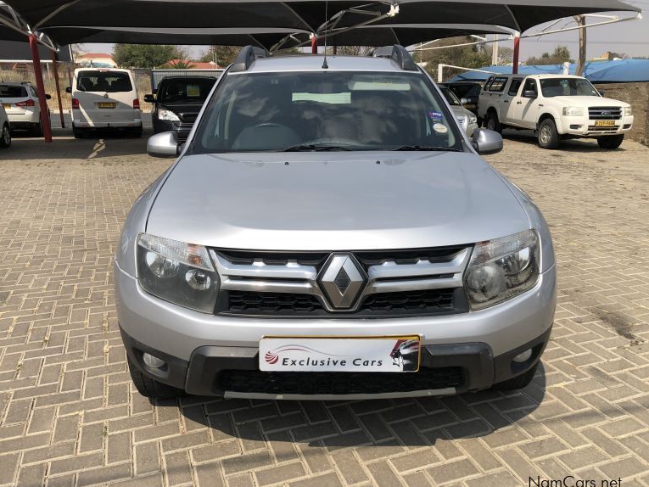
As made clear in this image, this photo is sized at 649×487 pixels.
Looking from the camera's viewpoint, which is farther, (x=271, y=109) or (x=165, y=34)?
(x=165, y=34)

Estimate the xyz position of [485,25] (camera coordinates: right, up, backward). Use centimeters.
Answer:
(525, 712, -1823)

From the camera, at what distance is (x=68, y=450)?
2.50 metres

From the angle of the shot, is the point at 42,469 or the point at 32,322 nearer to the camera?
the point at 42,469

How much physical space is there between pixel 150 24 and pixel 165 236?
1508 centimetres

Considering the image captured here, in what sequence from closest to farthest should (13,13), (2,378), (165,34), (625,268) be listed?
(2,378) → (625,268) → (13,13) → (165,34)

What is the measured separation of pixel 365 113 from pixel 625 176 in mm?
8703

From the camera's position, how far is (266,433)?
261 centimetres

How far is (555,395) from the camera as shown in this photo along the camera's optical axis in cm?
293

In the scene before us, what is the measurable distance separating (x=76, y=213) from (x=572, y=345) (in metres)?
6.08

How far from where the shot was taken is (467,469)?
2376mm

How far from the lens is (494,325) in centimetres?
220

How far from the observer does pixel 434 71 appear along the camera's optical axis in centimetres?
4890

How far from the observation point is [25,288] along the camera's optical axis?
177 inches

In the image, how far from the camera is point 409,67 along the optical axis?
3.94 m

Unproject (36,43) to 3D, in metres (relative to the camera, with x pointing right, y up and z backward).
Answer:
(-7.61, 5.27, -14.76)

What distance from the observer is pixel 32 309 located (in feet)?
13.3

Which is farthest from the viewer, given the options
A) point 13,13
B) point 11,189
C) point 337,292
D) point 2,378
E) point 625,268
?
point 13,13

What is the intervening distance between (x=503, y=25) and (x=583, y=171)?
8.60 m

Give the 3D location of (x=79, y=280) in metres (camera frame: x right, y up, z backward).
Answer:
(-2.04, -0.31, -4.66)

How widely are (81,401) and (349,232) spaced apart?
1.75m

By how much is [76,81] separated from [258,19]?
5.18 meters

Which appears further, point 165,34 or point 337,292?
point 165,34
